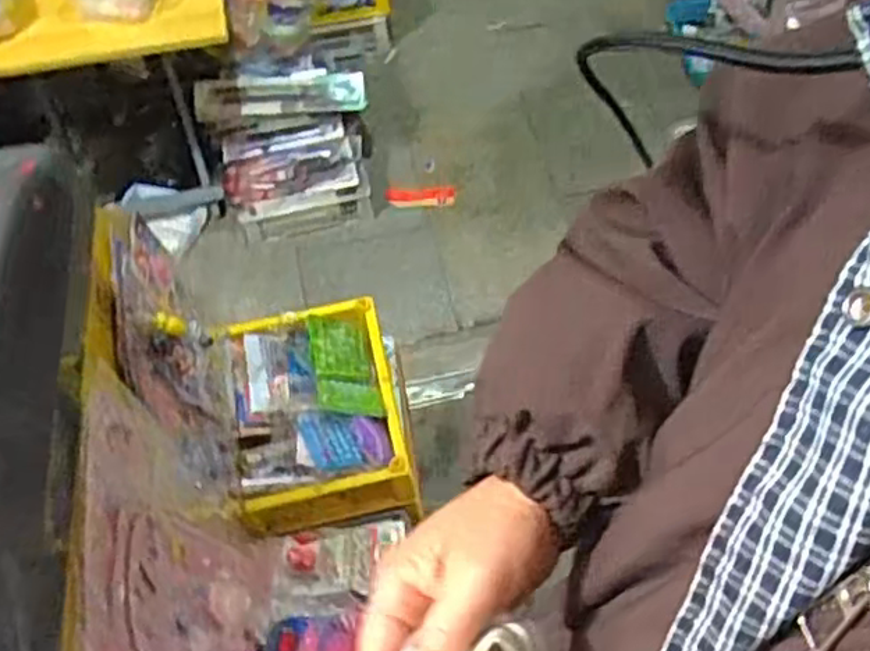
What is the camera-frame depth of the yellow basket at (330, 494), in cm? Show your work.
Edges: (305, 309), (331, 525)
Real size parallel to the image plane ≈ 29.6 cm
Apparent size = √((331 - 305)² + (525 - 309)²) = 218 px
Focal length ≈ 840 px
Depth = focal length · real size / apparent size = 840 · 29.6 / 218 = 114.1 cm
